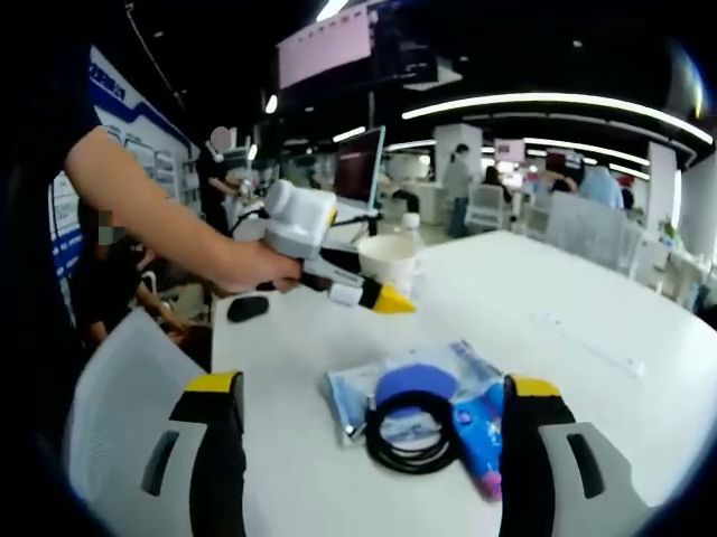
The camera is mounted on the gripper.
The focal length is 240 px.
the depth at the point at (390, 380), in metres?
0.287 m
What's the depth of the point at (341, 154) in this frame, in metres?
0.817 m
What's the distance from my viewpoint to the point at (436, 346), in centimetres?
35.7 cm
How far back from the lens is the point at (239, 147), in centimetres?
351.6 cm
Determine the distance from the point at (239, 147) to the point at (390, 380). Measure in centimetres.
477.5 cm
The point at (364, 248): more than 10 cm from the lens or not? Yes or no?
yes
